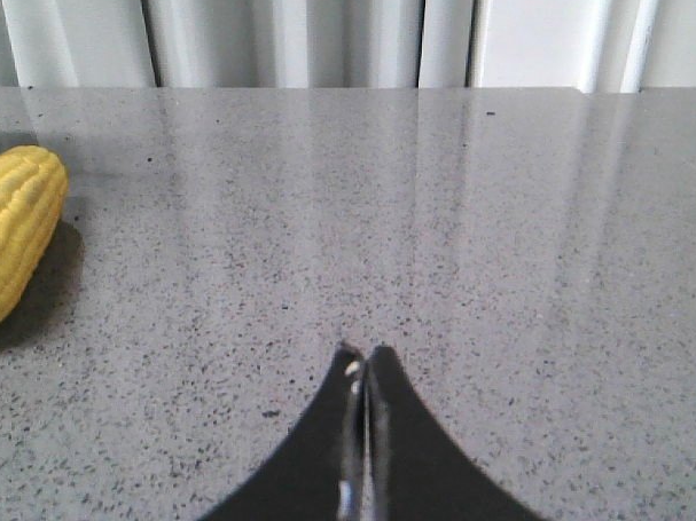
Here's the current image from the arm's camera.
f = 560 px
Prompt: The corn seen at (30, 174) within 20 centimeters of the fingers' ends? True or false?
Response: false

